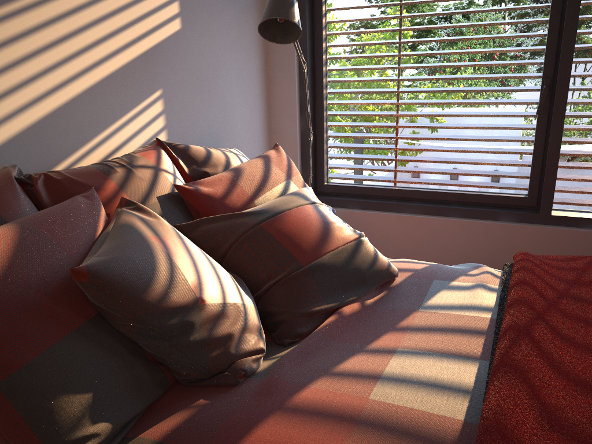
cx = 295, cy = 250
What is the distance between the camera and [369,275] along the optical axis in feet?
5.87

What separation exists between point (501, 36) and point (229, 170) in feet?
5.86

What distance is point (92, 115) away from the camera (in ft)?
6.62

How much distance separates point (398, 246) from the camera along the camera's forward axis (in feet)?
10.7

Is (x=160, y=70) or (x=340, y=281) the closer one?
(x=340, y=281)

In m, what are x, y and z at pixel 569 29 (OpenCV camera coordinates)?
(1.38, -1.11, 2.58)

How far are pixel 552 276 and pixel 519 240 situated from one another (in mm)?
1238

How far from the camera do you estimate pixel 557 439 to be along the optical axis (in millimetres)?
1002

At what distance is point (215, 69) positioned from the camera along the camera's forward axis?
2739 millimetres

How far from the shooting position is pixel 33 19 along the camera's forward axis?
174 cm

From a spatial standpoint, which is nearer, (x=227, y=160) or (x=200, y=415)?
(x=200, y=415)

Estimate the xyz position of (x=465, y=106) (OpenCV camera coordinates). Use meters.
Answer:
(1.00, -0.85, 3.01)

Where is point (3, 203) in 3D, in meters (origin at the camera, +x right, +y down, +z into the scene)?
(-0.82, -0.13, 1.43)

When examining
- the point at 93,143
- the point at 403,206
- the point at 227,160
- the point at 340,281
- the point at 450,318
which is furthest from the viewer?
the point at 403,206

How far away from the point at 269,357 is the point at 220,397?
0.27 meters

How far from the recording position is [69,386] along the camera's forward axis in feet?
3.60

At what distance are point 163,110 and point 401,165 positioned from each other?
5.14ft

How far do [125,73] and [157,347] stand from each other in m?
1.38

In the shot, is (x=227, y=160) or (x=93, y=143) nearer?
(x=93, y=143)

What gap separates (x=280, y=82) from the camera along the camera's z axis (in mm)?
3256

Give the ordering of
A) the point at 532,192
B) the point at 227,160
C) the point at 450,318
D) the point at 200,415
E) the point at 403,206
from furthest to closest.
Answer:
the point at 403,206 > the point at 532,192 > the point at 227,160 > the point at 450,318 > the point at 200,415

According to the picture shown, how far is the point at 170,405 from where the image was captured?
1265 millimetres

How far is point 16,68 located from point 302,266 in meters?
1.16
